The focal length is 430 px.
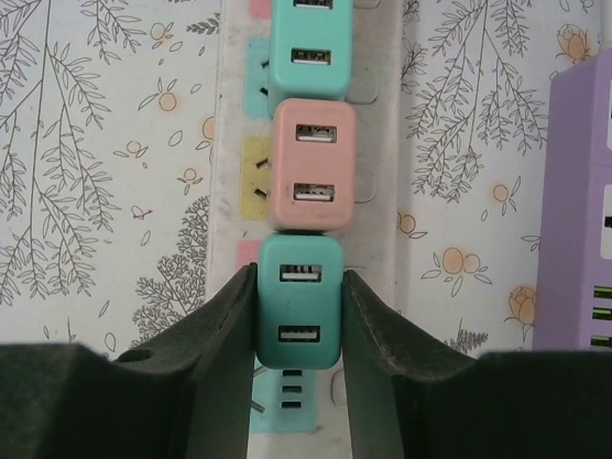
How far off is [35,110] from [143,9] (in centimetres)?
6.9

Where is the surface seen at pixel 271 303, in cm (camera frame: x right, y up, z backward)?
(-1.0, -2.2, -12.9)

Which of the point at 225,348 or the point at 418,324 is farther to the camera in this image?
the point at 418,324

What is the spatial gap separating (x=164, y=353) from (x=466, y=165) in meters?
0.185

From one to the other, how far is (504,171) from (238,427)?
0.188 metres

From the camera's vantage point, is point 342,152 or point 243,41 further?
point 243,41

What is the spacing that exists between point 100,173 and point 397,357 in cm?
17.1

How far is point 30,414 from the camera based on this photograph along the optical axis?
32 mm

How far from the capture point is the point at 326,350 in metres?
0.130

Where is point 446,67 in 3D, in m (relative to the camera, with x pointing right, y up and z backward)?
(0.071, 0.082, -0.218)

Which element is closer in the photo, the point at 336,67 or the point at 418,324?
the point at 336,67

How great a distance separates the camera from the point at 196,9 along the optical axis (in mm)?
204

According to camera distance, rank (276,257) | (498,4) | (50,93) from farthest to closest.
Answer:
1. (498,4)
2. (50,93)
3. (276,257)

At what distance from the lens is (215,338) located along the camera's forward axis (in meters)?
0.086

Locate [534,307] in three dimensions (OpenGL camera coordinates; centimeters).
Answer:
(11.6, -4.0, -22.0)

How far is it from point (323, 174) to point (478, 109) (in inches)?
5.08

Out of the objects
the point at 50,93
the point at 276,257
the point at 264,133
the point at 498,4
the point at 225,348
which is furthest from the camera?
the point at 498,4

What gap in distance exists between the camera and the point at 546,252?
0.216m

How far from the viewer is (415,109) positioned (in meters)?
0.215

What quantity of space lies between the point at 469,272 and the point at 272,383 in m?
0.114

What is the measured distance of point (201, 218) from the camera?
202 mm

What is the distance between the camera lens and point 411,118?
215 millimetres

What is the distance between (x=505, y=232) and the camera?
219mm
